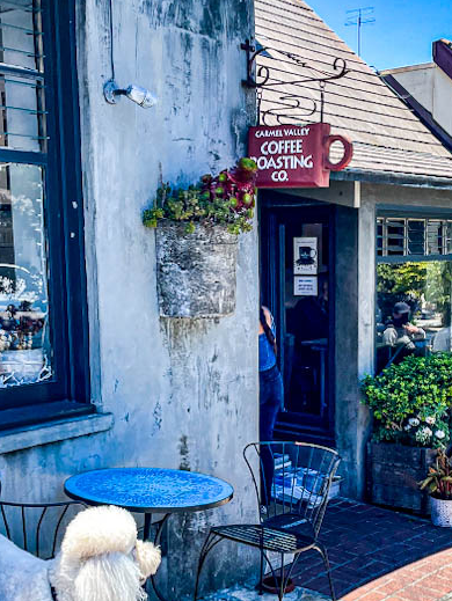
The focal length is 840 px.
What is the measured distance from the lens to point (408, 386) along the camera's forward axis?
7.42 meters

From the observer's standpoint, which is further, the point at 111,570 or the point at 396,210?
the point at 396,210

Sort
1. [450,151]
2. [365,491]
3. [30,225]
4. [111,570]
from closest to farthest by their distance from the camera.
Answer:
1. [111,570]
2. [30,225]
3. [365,491]
4. [450,151]

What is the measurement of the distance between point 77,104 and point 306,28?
18.0ft

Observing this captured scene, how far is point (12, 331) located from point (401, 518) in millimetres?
3959

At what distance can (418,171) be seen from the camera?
25.4 feet

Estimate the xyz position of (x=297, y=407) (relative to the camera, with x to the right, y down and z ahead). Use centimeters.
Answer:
(70, 105, 820)

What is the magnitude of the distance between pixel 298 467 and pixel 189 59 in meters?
3.60

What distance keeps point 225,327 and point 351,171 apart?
1926 mm

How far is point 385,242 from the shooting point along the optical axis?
806 centimetres

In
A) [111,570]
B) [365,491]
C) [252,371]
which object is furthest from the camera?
[365,491]

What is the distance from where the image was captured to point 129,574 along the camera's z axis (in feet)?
10.9

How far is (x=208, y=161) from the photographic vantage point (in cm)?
551

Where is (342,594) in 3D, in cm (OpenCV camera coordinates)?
(77, 196, 543)

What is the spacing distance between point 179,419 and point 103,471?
743mm

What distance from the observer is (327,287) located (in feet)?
25.8

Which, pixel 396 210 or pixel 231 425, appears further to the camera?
pixel 396 210

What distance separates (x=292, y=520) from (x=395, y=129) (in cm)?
487

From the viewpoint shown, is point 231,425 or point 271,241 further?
point 271,241

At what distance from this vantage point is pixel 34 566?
3533 mm

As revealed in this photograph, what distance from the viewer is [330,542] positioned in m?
6.49

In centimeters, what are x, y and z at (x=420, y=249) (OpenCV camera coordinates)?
(200, -52, 860)

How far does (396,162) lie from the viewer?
7879 mm
